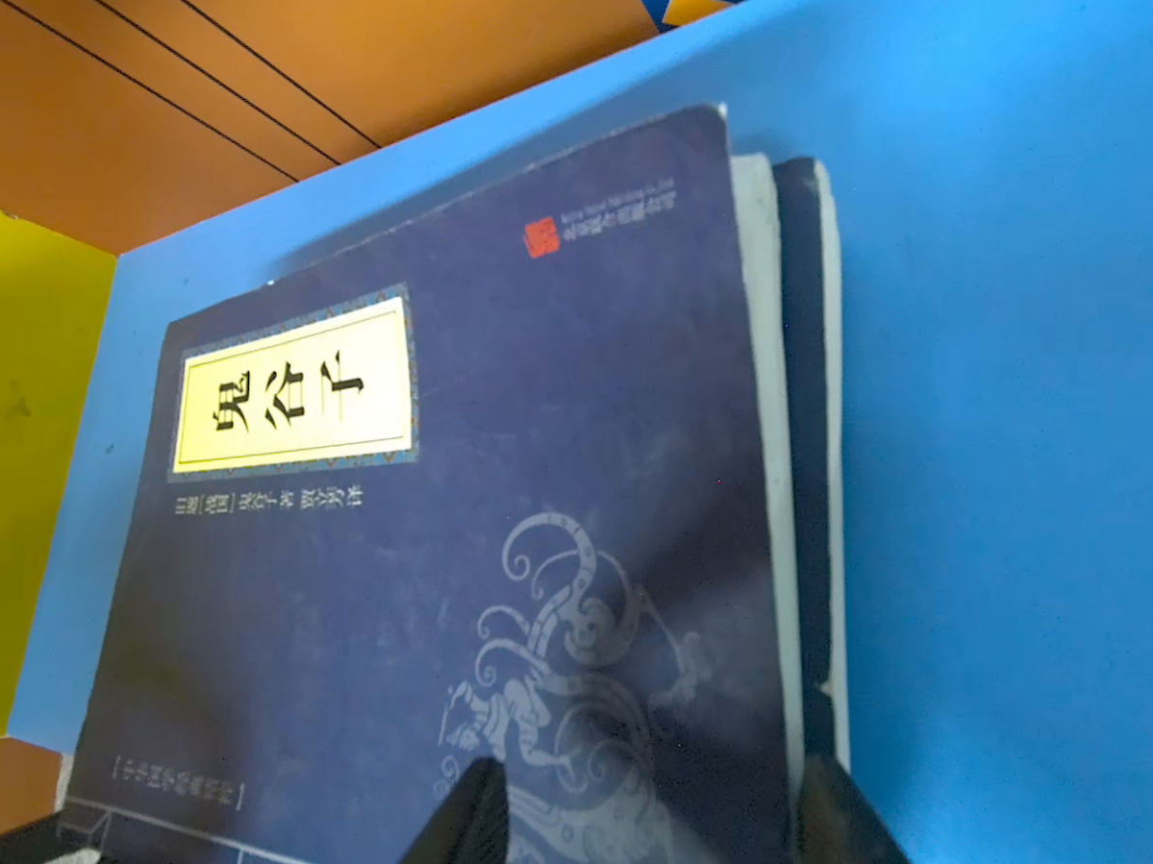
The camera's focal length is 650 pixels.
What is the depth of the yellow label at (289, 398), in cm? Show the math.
Actual span ≈ 3.3 cm
Opposite edges: (282, 332), (297, 462)
Span in pixels = √((297 - 282)² + (462 - 332)²) = 131 px
Depth = focal length × actual span / span in pixels = 650 × 3.3 / 131 = 16.4 cm
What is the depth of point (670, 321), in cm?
11.2
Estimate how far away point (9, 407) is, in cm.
26.9
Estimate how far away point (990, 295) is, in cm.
12.6
